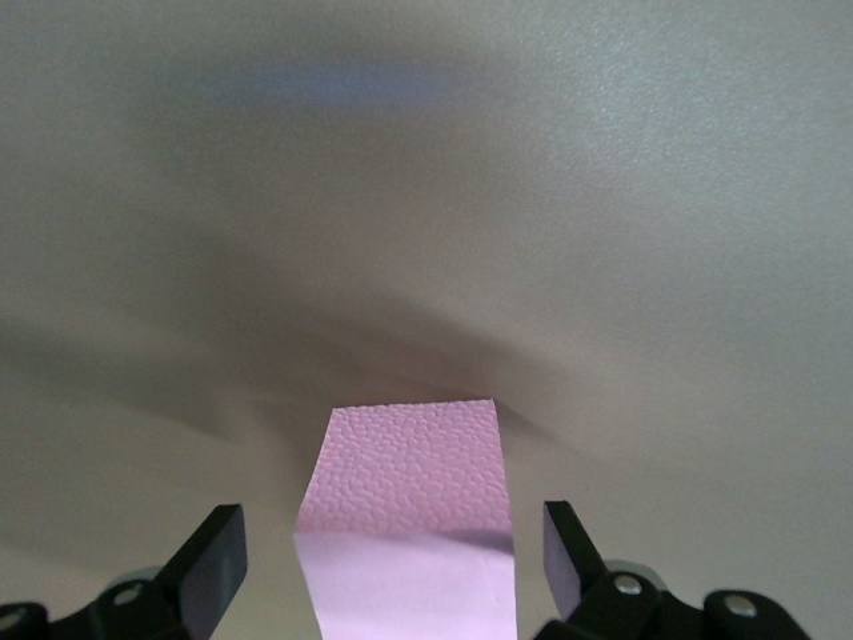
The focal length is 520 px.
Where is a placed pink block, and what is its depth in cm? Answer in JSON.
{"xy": [404, 536], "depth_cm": 13.1}
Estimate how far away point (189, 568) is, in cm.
11.5
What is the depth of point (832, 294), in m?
0.159
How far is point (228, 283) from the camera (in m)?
0.171
